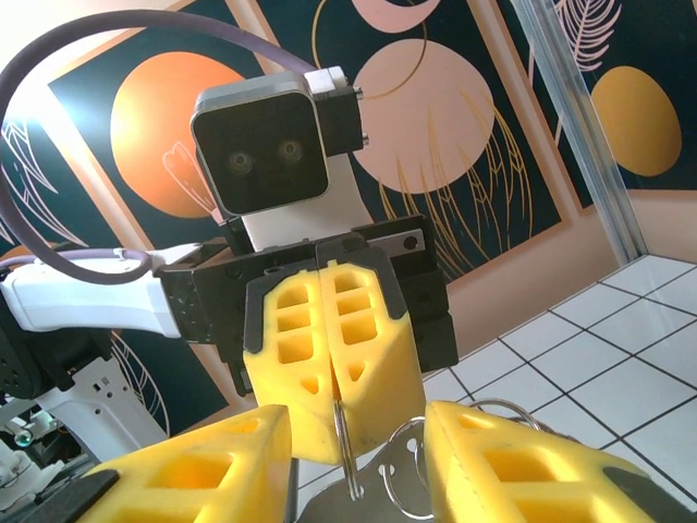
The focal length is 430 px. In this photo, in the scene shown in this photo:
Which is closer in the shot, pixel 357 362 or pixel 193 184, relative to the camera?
pixel 357 362

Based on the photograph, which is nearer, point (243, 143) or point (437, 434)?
point (437, 434)

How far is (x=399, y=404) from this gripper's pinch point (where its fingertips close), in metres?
0.03

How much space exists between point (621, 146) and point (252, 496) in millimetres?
830

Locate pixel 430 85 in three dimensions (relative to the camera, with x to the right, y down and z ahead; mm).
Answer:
(140, -305, 724)

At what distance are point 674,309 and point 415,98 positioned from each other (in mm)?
500

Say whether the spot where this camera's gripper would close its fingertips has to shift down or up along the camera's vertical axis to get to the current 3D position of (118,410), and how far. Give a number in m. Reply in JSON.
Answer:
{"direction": "down", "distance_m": 0.108}

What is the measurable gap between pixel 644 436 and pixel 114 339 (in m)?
0.78

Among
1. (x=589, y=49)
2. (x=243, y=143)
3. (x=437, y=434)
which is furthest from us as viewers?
(x=589, y=49)

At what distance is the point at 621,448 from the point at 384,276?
0.45 metres

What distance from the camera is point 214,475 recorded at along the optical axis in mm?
72

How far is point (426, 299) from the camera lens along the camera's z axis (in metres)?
0.18

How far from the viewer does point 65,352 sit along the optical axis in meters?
0.40

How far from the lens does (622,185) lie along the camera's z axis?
750 mm

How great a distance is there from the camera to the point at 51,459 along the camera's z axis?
123.0 cm

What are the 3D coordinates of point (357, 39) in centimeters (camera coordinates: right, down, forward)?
(1.6, -37.0, 69.9)

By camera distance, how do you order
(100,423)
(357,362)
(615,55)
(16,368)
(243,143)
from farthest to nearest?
1. (615,55)
2. (100,423)
3. (16,368)
4. (243,143)
5. (357,362)

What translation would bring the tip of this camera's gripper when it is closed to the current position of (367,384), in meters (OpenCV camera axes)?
(0.003, -0.005, 0.016)

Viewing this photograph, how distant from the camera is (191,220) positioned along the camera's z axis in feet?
2.38

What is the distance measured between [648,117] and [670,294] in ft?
0.86

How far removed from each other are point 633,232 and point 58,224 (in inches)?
39.36

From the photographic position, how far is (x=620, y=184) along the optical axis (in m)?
0.75

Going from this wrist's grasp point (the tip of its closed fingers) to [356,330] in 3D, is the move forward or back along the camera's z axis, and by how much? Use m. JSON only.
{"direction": "forward", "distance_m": 0.035}

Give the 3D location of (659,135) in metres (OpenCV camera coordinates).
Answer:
(0.457, -0.191, 0.625)

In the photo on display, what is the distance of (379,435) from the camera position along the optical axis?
0.11 m

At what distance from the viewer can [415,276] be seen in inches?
7.13

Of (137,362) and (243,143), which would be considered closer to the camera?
(243,143)
